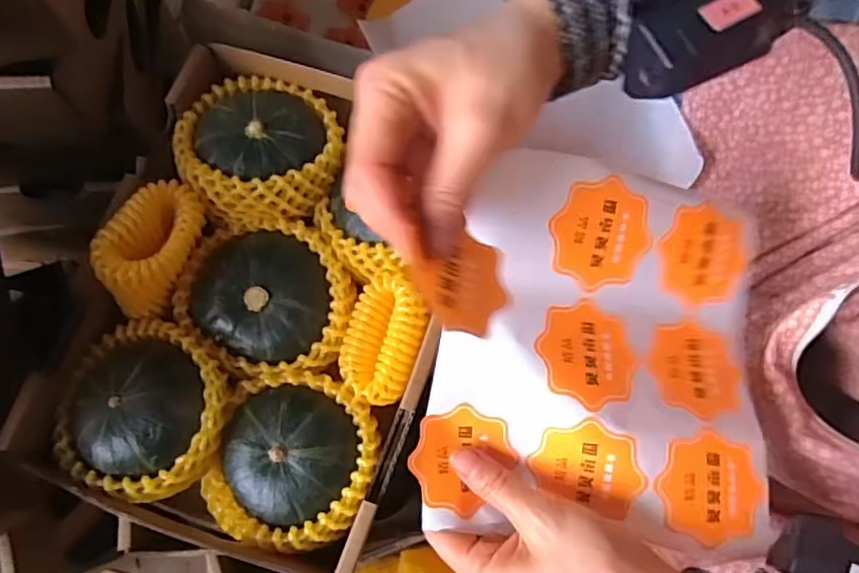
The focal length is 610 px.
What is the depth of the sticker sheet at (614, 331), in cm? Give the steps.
Edges: (507, 154), (507, 531)
Real size ≈ 19.8 cm
Size in pixels = 531 − 154 = 377 px
Depth = focal length × real size ÷ size in pixels = 610 × 19.8 ÷ 377 = 32.0 cm
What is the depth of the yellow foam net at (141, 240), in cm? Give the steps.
Edges: (106, 290), (198, 197)
Real size ≈ 8.3 cm
Size in pixels = √((198 − 106)² + (290 − 197)²) = 131 px
Depth = focal length × real size ÷ size in pixels = 610 × 8.3 ÷ 131 = 38.6 cm
